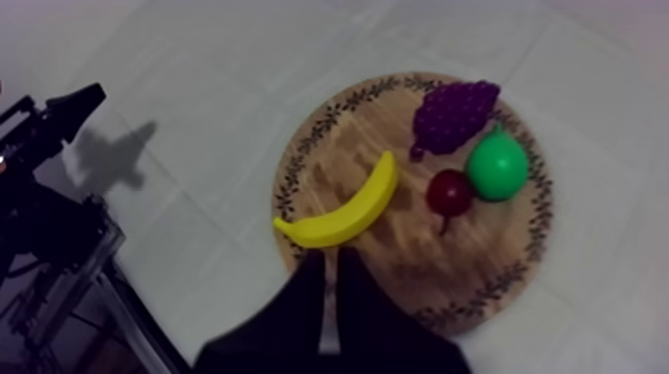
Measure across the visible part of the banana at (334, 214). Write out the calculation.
Physical span ≈ 12.5 cm
Edges: (293, 240), (398, 176)
Span in the image = √((398 − 293)² + (240 − 176)²) = 123 px
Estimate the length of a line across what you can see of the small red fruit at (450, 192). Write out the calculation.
Physical span ≈ 4.6 cm
Edges: (433, 210), (466, 177)
Span in the image = √((466 − 433)² + (210 − 177)²) = 47 px
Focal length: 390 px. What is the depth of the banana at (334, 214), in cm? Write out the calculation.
Depth = focal length × physical span / span in the image = 390 × 12.5 / 123 = 39.6 cm
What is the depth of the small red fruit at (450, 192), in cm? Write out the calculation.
Depth = focal length × physical span / span in the image = 390 × 4.6 / 47 = 38.2 cm
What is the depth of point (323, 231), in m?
0.380
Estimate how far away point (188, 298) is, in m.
0.418
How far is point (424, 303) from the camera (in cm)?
36.2
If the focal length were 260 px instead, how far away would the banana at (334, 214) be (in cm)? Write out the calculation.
Depth = focal length × physical span / span in the image = 260 × 12.5 / 123 = 26.4 cm
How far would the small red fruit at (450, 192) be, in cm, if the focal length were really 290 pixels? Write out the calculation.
Depth = focal length × physical span / span in the image = 290 × 4.6 / 47 = 28.4 cm
